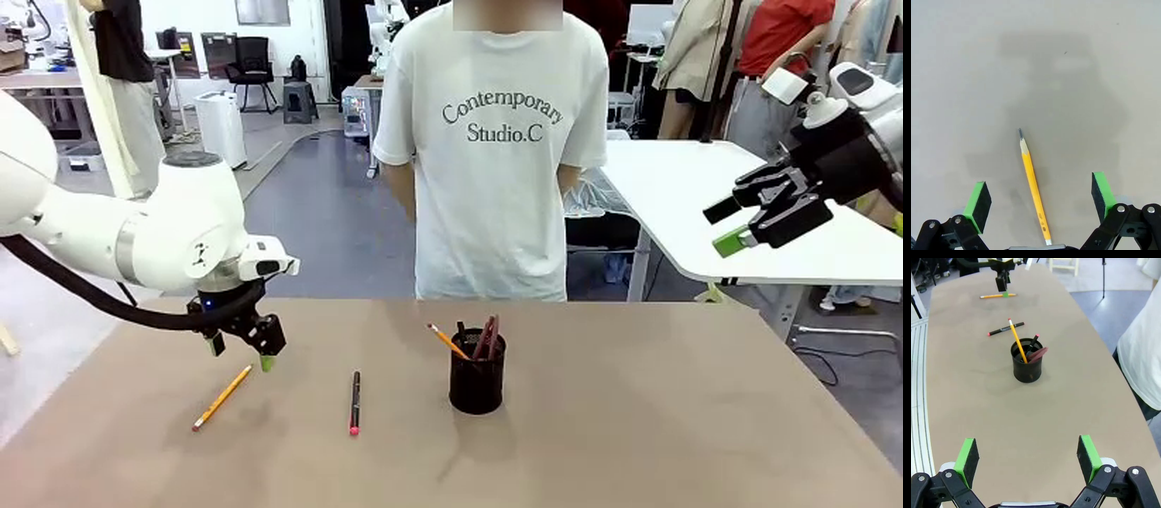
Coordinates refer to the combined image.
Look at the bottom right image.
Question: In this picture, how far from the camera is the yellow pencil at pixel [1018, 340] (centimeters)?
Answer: 45.7 cm

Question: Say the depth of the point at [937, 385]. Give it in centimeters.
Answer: 52.4 cm

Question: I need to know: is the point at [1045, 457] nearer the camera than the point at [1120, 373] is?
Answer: yep

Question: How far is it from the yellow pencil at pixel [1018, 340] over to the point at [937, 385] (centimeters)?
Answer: 28.8 cm

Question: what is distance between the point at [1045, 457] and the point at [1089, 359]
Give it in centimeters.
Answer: 32.8 cm

